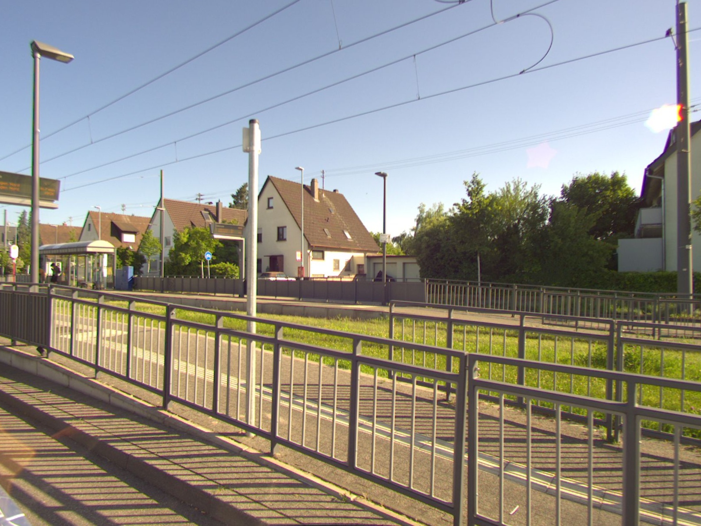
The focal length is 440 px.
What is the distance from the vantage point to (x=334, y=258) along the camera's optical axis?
40118 mm

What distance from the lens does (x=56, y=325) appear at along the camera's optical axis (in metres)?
5.41

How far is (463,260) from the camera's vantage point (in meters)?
24.1

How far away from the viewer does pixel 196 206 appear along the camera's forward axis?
53726mm

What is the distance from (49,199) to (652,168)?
26409 mm

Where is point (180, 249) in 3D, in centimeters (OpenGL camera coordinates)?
(-1551, 124, -3896)

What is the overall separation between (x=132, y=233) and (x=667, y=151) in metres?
61.7

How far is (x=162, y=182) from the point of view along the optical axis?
4073 cm

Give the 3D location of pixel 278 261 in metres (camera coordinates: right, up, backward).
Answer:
(-6.37, 0.15, -38.11)

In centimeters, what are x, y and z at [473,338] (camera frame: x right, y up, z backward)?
(258, -155, -940)

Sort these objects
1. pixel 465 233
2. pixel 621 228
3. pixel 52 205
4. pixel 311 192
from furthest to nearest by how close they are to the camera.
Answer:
1. pixel 311 192
2. pixel 621 228
3. pixel 465 233
4. pixel 52 205

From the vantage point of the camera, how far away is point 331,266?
3978 cm

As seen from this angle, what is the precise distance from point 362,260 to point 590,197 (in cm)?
1966

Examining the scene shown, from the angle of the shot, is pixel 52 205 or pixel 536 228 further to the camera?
pixel 536 228

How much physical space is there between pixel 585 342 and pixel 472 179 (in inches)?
482

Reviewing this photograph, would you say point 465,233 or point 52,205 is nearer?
point 52,205

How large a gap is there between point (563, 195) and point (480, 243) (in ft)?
71.0

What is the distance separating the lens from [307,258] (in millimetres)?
37002

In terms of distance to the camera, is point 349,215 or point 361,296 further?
point 349,215

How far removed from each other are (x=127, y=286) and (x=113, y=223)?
4292 centimetres

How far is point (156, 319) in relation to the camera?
497 inches

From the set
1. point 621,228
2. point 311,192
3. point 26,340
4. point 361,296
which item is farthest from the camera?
point 311,192

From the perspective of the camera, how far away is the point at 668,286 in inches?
746
